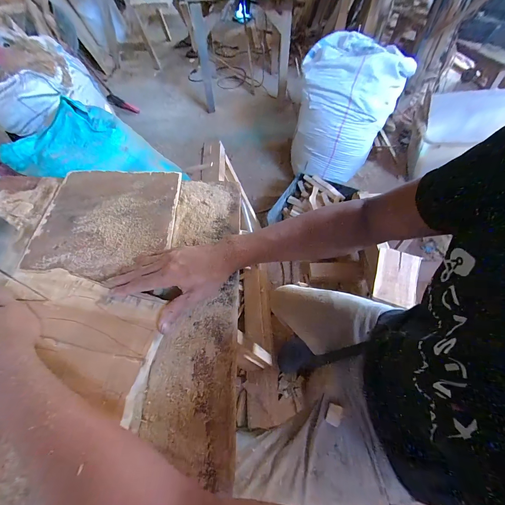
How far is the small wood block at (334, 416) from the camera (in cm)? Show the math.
Endpoints: (337, 404), (331, 425)
Real span ≈ 4.4 cm
Span in pixels = √((337 - 331)² + (425 - 404)²) = 22 px
Focal length ≈ 250 px
Distance = focal length · real span / span in pixels = 250 · 4.4 / 22 = 50.0 cm
